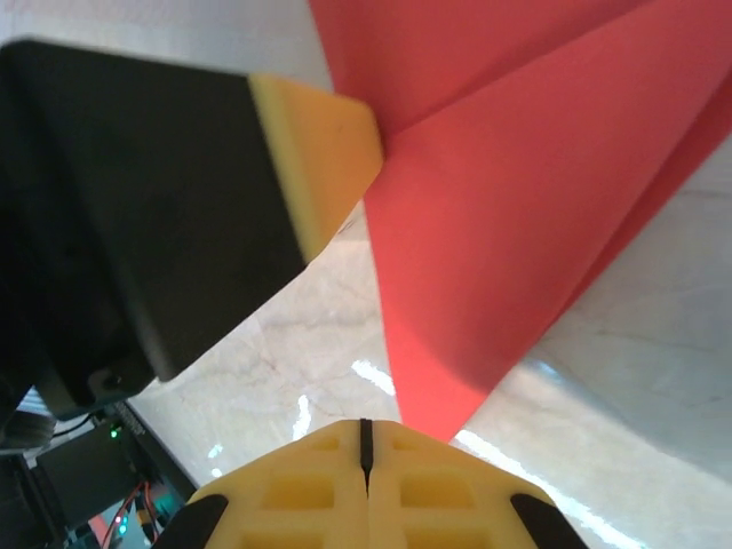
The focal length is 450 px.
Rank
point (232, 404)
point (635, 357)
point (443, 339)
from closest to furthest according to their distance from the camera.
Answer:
point (635, 357)
point (443, 339)
point (232, 404)

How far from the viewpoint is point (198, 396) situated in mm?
253

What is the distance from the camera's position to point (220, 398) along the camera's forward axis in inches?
9.16

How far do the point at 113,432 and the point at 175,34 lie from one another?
0.313 meters

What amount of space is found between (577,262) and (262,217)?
0.201 ft

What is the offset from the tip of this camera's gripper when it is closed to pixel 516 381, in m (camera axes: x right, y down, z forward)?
(0.035, -0.010, 0.013)

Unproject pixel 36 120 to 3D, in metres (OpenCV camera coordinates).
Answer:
(-0.048, -0.023, 0.066)

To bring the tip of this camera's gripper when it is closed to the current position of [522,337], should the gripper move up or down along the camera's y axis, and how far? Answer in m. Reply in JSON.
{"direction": "up", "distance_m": 0.021}

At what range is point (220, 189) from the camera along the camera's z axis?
0.252ft

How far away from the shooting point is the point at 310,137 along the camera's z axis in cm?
8.3

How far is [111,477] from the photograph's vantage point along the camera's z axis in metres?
0.338

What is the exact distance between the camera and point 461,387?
11.8 cm

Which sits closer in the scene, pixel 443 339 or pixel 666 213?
pixel 666 213

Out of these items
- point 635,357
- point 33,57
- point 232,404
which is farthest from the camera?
point 232,404

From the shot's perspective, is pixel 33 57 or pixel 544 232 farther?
pixel 544 232

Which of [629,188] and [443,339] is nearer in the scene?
[629,188]

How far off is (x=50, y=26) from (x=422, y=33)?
0.242 metres

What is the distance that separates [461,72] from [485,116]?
10mm

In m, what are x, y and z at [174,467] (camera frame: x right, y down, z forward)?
(-0.137, 0.141, 0.328)

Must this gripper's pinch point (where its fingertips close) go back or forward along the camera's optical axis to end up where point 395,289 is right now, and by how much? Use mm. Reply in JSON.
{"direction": "forward", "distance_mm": 31}

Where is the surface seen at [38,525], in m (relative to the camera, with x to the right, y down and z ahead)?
(-0.216, 0.167, 0.299)

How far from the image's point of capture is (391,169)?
0.112 m

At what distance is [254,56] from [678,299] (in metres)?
0.126

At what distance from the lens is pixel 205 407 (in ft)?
0.825

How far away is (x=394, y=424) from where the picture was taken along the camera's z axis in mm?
86

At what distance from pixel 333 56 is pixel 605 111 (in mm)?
67

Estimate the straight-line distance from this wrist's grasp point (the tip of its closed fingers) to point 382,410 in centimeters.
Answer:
5.2
